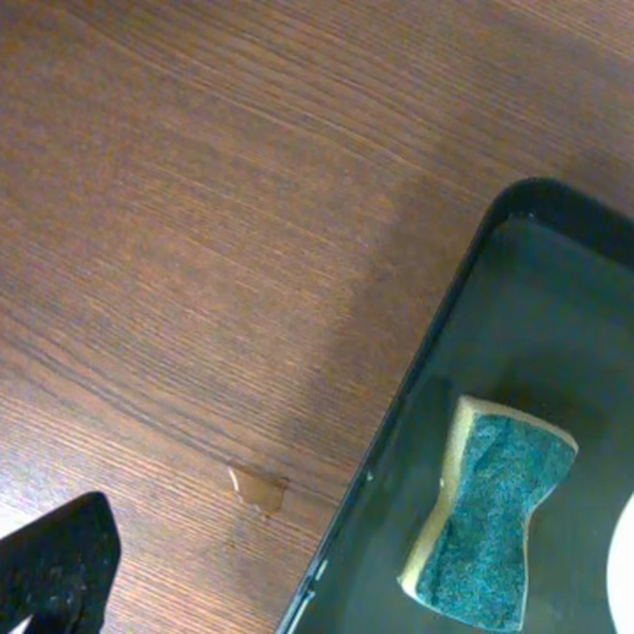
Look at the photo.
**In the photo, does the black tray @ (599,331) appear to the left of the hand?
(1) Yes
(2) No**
2

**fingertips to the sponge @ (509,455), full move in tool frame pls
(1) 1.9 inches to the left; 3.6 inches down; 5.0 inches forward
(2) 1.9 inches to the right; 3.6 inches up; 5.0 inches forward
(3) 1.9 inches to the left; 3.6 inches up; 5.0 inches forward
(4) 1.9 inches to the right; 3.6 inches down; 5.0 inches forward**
4

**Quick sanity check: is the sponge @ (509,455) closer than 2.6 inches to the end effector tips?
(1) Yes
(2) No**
2

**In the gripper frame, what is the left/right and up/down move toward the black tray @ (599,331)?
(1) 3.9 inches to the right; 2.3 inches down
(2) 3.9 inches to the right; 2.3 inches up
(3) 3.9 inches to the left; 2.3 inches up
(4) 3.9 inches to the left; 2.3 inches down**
1

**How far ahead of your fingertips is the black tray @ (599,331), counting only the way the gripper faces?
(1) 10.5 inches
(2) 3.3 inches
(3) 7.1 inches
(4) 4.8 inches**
3

